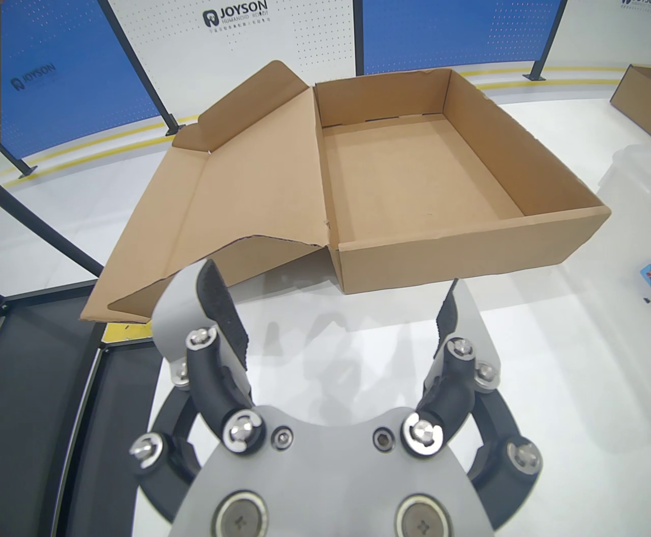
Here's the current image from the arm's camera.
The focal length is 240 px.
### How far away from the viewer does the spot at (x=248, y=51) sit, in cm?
152.2 cm

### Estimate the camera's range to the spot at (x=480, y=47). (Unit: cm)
160.4 cm

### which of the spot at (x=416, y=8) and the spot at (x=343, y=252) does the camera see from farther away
the spot at (x=416, y=8)

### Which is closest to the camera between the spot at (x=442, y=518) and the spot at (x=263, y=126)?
the spot at (x=442, y=518)

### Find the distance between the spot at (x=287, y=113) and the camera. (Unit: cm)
33.5 cm

